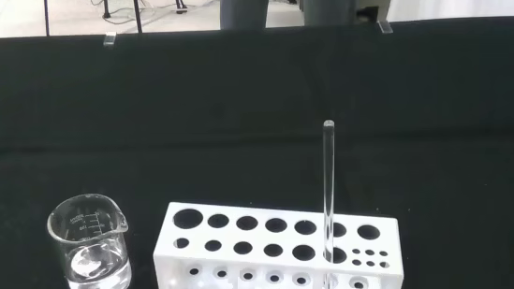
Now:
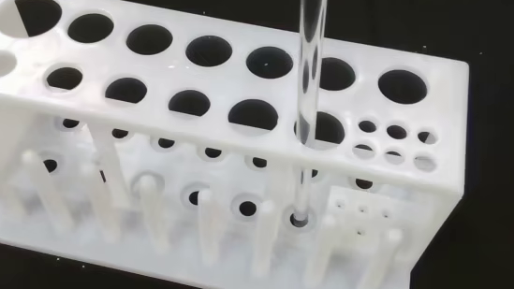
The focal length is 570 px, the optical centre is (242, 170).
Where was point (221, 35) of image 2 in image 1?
[280, 217]
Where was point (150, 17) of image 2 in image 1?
[244, 212]
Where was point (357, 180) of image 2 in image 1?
[355, 284]
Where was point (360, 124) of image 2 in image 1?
[353, 251]
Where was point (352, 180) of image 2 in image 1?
[352, 284]
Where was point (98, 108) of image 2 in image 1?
[232, 257]
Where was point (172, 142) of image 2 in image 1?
[251, 276]
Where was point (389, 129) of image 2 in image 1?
[366, 251]
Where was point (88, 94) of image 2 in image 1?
[226, 251]
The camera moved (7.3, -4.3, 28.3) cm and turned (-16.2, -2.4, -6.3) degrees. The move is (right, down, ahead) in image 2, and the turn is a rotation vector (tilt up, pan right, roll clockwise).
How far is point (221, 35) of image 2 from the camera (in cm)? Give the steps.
Match in image 1: (280, 217)
Lens distortion: small
Without the rotation = (280, 217) rotated by (16.2, 2.4, 6.3) degrees = (308, 60)
Disparity in x = 308 - 221 = 87 px
Pixels from centre = 308 - 242 = 66 px
Depth = (focal length * move right - pixels from centre * move ahead) / disparity = (570 * 7.3 - 66 * 28.3) / 87 = (4161 - 1867.8) / 87 = 2293.2 / 87 = 26.4 cm
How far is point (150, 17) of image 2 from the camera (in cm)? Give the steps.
Match in image 1: (244, 212)
Lens distortion: small
Without the rotation = (244, 212) rotated by (16.2, 2.4, 6.3) degrees = (273, 51)
Disparity in x = 273 - 150 = 123 px
Pixels from centre = 273 - 242 = 31 px
Depth = (focal length * move right - pixels from centre * move ahead) / disparity = (570 * 7.3 - 31 * 28.3) / 123 = (4161 - 877.3) / 123 = 3283.7 / 123 = 26.7 cm
